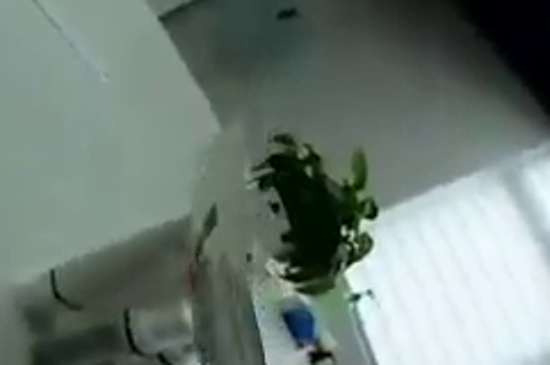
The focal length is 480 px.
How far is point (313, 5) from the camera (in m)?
3.518
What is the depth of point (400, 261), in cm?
260.8
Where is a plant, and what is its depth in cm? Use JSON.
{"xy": [325, 211], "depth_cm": 108.2}
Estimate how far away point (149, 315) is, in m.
0.288
